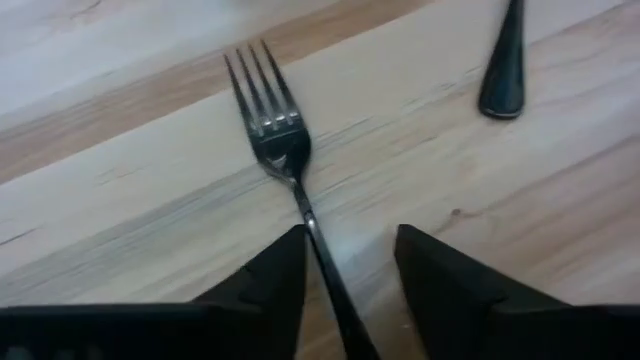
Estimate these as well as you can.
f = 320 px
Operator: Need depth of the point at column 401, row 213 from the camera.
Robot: about 0.103m
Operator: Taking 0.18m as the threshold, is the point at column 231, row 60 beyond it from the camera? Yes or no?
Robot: no
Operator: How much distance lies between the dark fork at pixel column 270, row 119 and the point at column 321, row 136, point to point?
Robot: about 0.020m
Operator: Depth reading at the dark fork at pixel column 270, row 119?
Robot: about 0.118m
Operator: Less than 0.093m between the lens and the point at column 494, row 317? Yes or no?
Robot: yes
